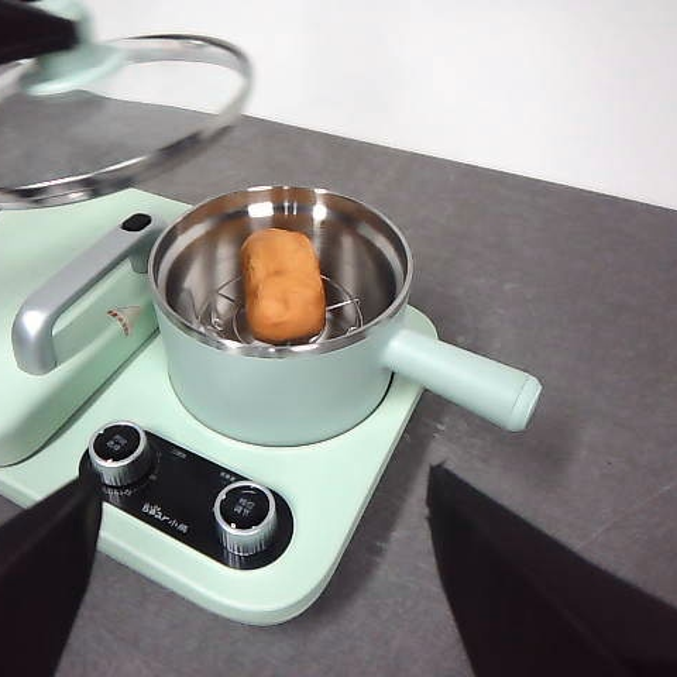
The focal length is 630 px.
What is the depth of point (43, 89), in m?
0.311
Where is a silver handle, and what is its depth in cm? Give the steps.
Location: (131, 240)
Opposite edges: (15, 359), (152, 216)
Span in the image = √((152 - 15)² + (359 - 216)²) = 198 px
Real span ≈ 13.0 cm
Distance from the camera = focal length · real span / span in the image = 630 · 13.0 / 198 = 41.4 cm
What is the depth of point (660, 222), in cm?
63.6
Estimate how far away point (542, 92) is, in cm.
65.3
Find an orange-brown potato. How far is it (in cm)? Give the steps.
Location: (282, 275)
Opposite edges: (244, 289), (321, 281)
Span in the image = √((321 - 244)² + (289 - 281)²) = 77 px
Real span ≈ 4.7 cm
Distance from the camera = focal length · real span / span in the image = 630 · 4.7 / 77 = 38.5 cm
